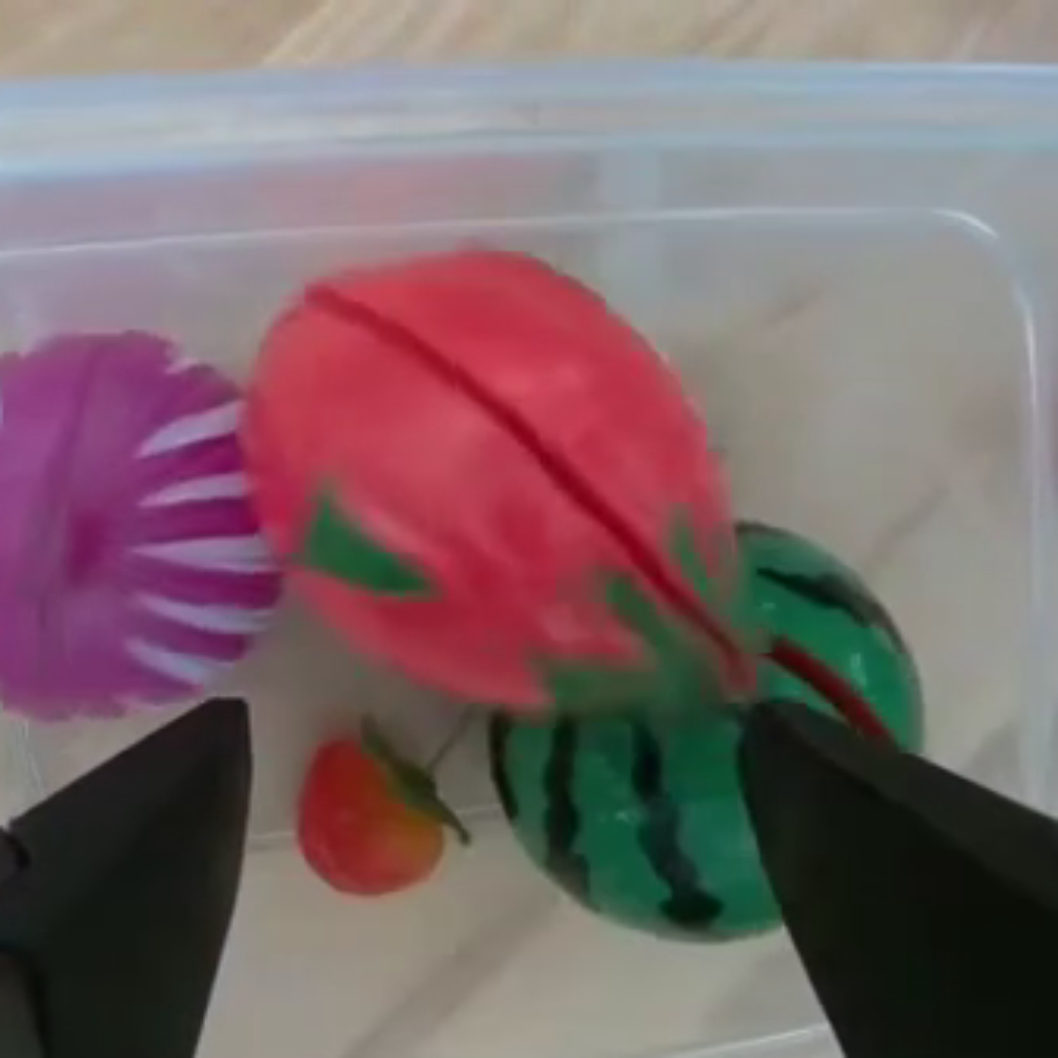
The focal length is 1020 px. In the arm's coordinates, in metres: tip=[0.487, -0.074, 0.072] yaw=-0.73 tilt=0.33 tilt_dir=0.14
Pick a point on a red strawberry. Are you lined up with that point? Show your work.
Red strawberry: pixel (381, 817)
Spot straight below the gripper: (457, 705)
Gap right in the picture ≈ -0.003 m
Gap up in the picture ≈ -0.028 m
Picture right, in the arm's axes = (cos(yaw), sin(yaw)) = (cos(-0.73), sin(-0.73)) = (0.745, -0.667)
Picture up, in the arm's axes = (-sin(yaw), cos(yaw)) = (0.667, 0.745)
Move = gap right × picture right + gap up × picture up = -0.003 × (0.745, -0.667) + (-0.028) × (0.667, 0.745) = (-0.021, -0.019) m
Goal = tip + move = (0.487, -0.074) + (-0.021, -0.019) = (0.466, -0.093) m
Distance to move = √((-0.021)² + (-0.019)²) = 0.028 m
Lined up (within 0.02 m)? 0.028 ≥ 0.02, so no
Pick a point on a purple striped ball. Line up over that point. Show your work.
Purple striped ball: pixel (86, 569)
Spot straight below the gripper: (457, 705)
Gap right in the picture ≈ -0.047 m
Gap up in the picture ≈ 0.016 m
Picture right, in the arm's axes = (cos(yaw), sin(yaw)) = (cos(-0.73), sin(-0.73)) = (0.745, -0.667)
Picture up, in the arm's axes = (-sin(yaw), cos(yaw)) = (0.667, 0.745)
Move = gap right × picture right + gap up × picture up = -0.047 × (0.745, -0.667) + 0.016 × (0.667, 0.745) = (-0.024, 0.043) m
Goal = tip + move = (0.487, -0.074) + (-0.024, 0.043) = (0.463, -0.031) m
Distance to move = √((-0.024)² + 0.043²) = 0.049 m
Already lined up (within 0.02 m)? 0.049 ≥ 0.02, so no
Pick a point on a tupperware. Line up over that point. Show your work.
Tupperware: pixel (890, 240)
Spot straight below the gripper: (457, 705)
Gap right in the picture ≈ 0.096 m
Gap up in the picture ≈ 0.073 m
Picture right, in the arm's axes = (cos(yaw), sin(yaw)) = (cos(-0.73), sin(-0.73)) = (0.745, -0.667)
Picture up, in the arm's axes = (-sin(yaw), cos(yaw)) = (0.667, 0.745)
Move = gap right × picture right + gap up × picture up = 0.096 × (0.745, -0.667) + 0.073 × (0.667, 0.745) = (0.120, -0.010) m
Goal = tip + move = (0.487, -0.074) + (0.120, -0.010) = (0.607, -0.084) m
Distance to move = √(0.120² + (-0.010)²) = 0.120 m
Already lined up (within 0.02 m)? 0.120 ≥ 0.02, so no
